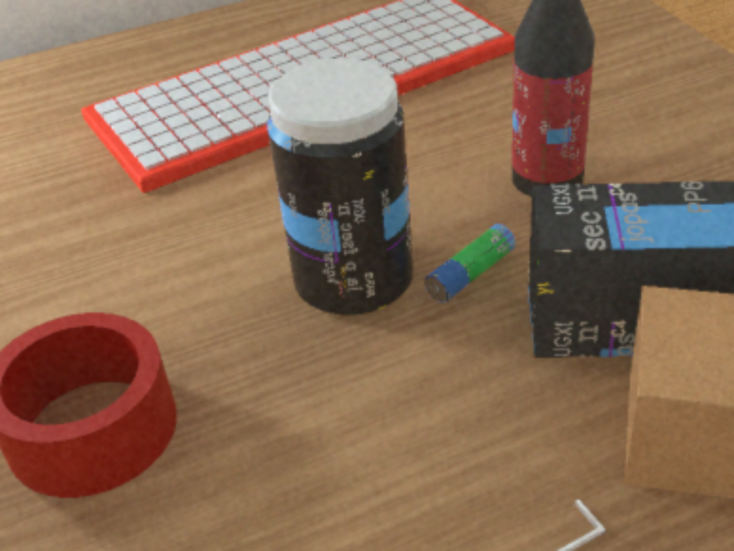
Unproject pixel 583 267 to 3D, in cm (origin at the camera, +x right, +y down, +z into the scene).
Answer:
(12.3, -0.4, 56.8)

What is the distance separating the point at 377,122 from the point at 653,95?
0.35 metres

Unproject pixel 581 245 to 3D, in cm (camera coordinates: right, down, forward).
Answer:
(12.0, -1.7, 56.1)

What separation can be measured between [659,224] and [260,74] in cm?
42.2

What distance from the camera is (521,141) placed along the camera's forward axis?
2.361 ft

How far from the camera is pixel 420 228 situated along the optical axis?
0.72 metres

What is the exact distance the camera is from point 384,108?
0.57 metres

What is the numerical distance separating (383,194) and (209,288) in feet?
0.52

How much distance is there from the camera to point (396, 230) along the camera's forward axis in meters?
0.63

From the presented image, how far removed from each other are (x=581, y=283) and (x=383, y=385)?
134 millimetres

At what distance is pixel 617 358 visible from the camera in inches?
24.09

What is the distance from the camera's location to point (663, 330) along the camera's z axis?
52.7cm

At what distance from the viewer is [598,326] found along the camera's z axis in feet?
1.96

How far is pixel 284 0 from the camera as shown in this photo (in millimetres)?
1014

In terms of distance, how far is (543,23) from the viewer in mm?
659

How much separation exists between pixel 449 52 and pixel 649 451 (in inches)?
18.56

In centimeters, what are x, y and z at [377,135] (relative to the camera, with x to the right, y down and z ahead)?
(0.6, -8.0, 57.9)
